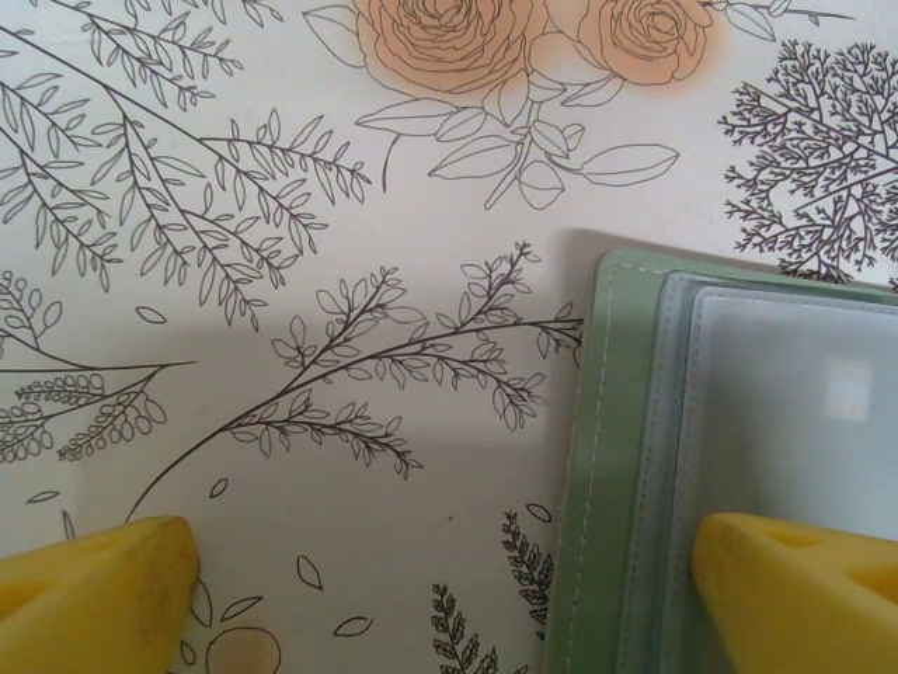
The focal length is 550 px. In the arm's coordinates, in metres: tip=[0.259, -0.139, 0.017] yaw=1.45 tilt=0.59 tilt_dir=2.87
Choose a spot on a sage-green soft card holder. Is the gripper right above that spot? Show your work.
Sage-green soft card holder: pixel (615, 572)
Where the gripper would land: (460, 530)
Offset right in the image ≈ 0.028 m
Offset up in the image ≈ -0.007 m
Image right, in the arm's axes = (cos(yaw), sin(yaw)) = (cos(1.45), sin(1.45)) = (0.121, 0.993)
Image up, in the arm's axes = (-sin(yaw), cos(yaw)) = (-0.993, 0.121)
Move = offset right × image right + offset up × image up = 0.028 × (0.121, 0.993) + (-0.007) × (-0.993, 0.121) = (0.010, 0.027) m
New position = tip + move = (0.259, -0.139) + (0.010, 0.027) = (0.269, -0.112) m
Distance to move = √(0.010² + 0.027²) = 0.029 m
Lined up (within 0.02 m)? 0.029 ≥ 0.02, so no
